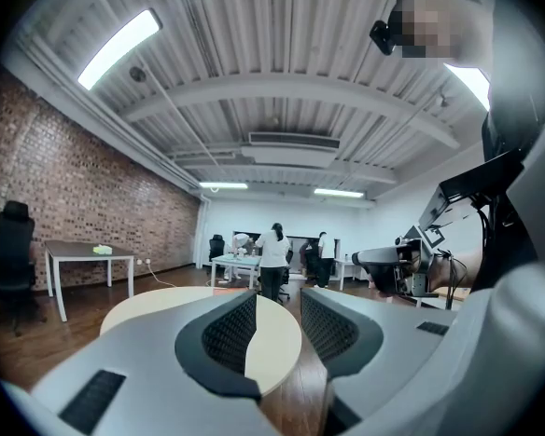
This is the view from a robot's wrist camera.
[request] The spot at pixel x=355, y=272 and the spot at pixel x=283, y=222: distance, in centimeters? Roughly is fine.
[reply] 284 centimeters
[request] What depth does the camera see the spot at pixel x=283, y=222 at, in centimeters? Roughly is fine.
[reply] 436 centimeters
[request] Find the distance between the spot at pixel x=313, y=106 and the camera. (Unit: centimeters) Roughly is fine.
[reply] 153 centimeters
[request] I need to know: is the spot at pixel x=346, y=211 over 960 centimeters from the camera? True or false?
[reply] false
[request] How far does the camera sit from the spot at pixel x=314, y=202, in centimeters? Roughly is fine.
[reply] 384 centimeters
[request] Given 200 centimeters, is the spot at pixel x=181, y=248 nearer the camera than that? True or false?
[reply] false
